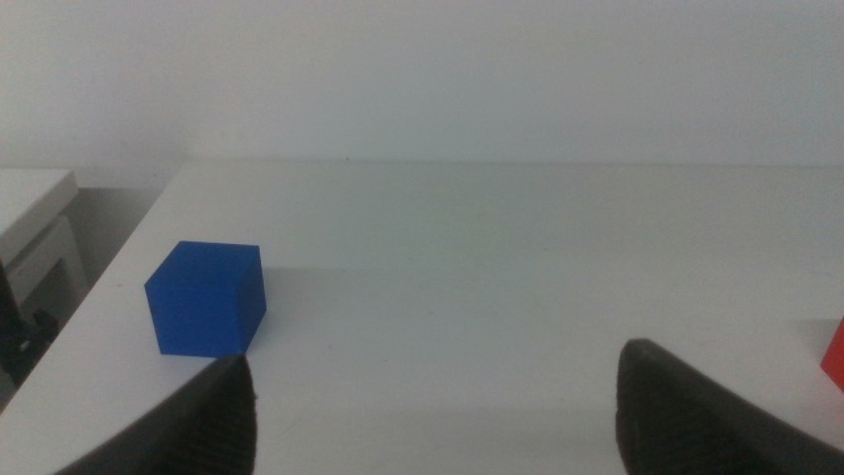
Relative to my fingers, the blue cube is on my left.
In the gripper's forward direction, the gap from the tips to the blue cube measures 208 mm.
